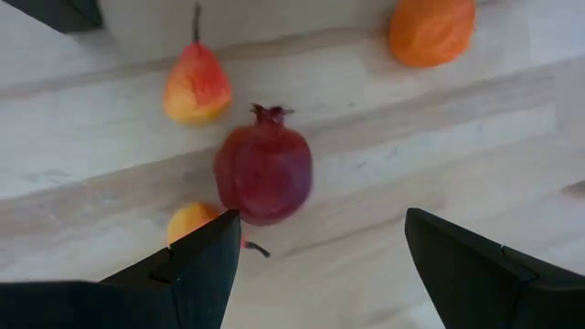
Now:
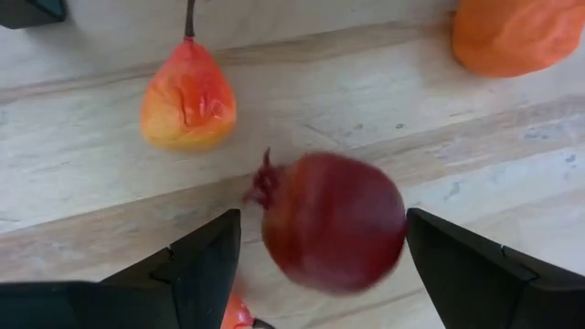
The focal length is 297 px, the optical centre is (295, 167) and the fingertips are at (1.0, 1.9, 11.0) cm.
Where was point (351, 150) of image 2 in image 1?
[315, 122]
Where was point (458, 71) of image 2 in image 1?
[393, 63]
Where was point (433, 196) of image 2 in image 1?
[377, 157]
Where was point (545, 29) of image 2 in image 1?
[443, 36]
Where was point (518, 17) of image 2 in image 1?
[424, 28]
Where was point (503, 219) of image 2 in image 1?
[430, 175]
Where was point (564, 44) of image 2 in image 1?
[457, 46]
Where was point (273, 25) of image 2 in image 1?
[257, 29]
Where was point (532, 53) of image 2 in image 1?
[436, 52]
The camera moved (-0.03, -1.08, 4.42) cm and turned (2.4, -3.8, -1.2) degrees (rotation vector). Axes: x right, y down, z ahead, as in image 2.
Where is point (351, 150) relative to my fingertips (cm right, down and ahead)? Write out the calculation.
Same point in image 1: (315, 122)
Lens distortion: small
With the camera's turn undone = (315, 122) rotated by (-2.4, 3.8, 1.2) degrees = (336, 135)
Parallax in x = 336 − 351 = -15 px
Pixels from centre = 336 − 295 = 41 px
Depth = (focal length × move right − pixels from centre × move ahead) ÷ parallax = (297 × (-0.03) − 41 × 4.42) ÷ (-15) = (-8.91 − 181.22) ÷ (-15) = -190.13 ÷ (-15) = 12.7 cm
Right of the camera = (x − centre x) × depth ÷ focal length = (351 − 295) × 12.7 ÷ 297 = 2.4 cm
Down from the camera = (y − centre y) × depth ÷ focal length = (150 − 167) × 12.7 ÷ 297 = -0.7 cm
Offset = (right, down, depth) − fingertips = (2.4, -0.7, 12.7) − (1.0, 1.9, 11.0) = (1.4, -2.6, 1.7) cm
Is that point where the fingertips would close? no
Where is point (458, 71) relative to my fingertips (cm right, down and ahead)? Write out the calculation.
Same point in image 1: (393, 63)
Lens distortion: small
With the camera's turn undone = (393, 63) rotated by (-2.4, 3.8, 1.2) degrees = (416, 77)
Parallax in x = 416 − 458 = -42 px
Pixels from centre = 416 − 295 = 121 px
Depth = (focal length × move right − pixels from centre × move ahead) ÷ parallax = (297 × (-0.03) − 121 × 4.42) ÷ (-42) = (-8.91 − 534.82) ÷ (-42) = -543.73 ÷ (-42) = 12.9 cm
Right of the camera = (x − centre x) × depth ÷ focal length = (458 − 295) × 12.9 ÷ 297 = 7.1 cm
Down from the camera = (y − centre y) × depth ÷ focal length = (71 − 167) × 12.9 ÷ 297 = -4.2 cm
Offset = (right, down, depth) − fingertips = (7.1, -4.2, 12.9) − (1.0, 1.9, 11.0) = (6.1, -6.1, 1.9) cm
Is that point where the fingertips would close? no
